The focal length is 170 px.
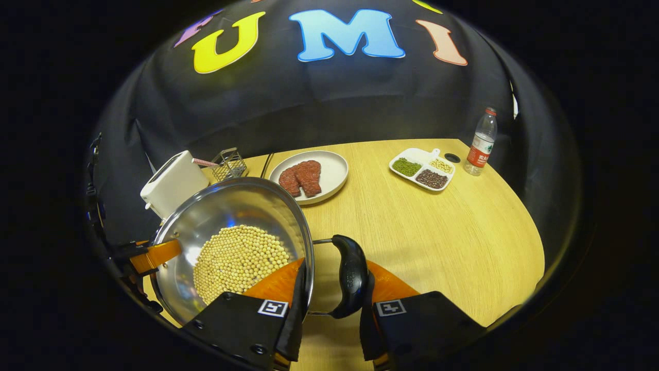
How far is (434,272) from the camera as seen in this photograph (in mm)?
196

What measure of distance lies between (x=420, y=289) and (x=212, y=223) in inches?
13.56

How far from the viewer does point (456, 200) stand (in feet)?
0.970

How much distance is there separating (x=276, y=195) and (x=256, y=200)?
4.9 centimetres

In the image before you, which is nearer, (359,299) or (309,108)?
(359,299)

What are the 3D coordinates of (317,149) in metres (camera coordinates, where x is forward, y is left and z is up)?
(0.566, 0.046, 0.159)

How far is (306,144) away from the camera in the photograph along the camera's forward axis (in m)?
0.592

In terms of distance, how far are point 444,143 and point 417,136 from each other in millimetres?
112

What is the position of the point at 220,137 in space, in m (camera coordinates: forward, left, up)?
(0.528, 0.440, 0.233)

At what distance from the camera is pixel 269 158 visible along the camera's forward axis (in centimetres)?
55.0

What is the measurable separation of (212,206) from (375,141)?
0.536 meters

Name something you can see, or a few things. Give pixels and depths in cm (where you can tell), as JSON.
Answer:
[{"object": "wooden table", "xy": [437, 242], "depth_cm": 23.7}, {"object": "water bottle", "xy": [480, 141]}, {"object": "pot", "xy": [231, 206], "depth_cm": 21.4}]

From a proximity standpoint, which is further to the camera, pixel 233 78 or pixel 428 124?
pixel 428 124

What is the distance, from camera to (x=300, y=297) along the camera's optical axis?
0.251 ft

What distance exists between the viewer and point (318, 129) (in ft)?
1.808

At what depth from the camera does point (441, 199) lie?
12.13 inches

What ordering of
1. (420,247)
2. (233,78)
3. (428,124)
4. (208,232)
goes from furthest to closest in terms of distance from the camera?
(428,124)
(233,78)
(420,247)
(208,232)

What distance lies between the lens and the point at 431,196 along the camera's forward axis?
0.323 meters
